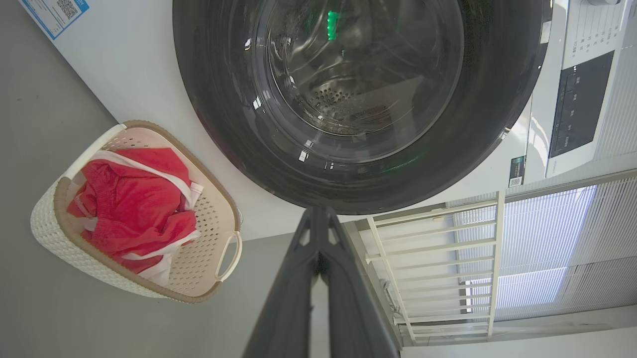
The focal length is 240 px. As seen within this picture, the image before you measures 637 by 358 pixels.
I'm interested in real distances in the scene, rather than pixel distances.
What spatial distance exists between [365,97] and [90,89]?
48.6cm

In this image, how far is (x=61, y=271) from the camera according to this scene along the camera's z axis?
33.4cm

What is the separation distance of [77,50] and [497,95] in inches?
25.53

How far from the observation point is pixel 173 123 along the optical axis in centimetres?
44.6

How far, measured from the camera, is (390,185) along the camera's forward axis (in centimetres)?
44.9

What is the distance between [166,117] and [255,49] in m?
0.213

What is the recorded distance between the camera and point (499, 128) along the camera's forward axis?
32.9cm

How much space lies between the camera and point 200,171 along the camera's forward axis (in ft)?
1.518

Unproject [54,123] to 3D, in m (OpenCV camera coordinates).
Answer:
(-0.415, -0.105, 0.350)

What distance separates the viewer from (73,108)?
0.377 meters

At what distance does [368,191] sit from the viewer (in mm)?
463

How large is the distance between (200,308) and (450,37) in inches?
28.22

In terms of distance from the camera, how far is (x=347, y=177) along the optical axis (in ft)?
1.555

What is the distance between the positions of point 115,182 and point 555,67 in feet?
2.315

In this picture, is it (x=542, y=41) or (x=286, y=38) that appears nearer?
(x=542, y=41)

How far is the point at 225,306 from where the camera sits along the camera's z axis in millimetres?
637

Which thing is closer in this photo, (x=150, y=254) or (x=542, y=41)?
(x=542, y=41)

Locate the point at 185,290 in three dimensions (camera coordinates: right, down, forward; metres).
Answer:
(-0.266, 0.199, 0.468)

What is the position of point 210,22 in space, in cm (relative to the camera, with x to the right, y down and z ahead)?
(-15.2, -23.6, 32.6)

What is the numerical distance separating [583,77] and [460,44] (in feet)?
0.679

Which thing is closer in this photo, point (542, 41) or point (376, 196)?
point (542, 41)
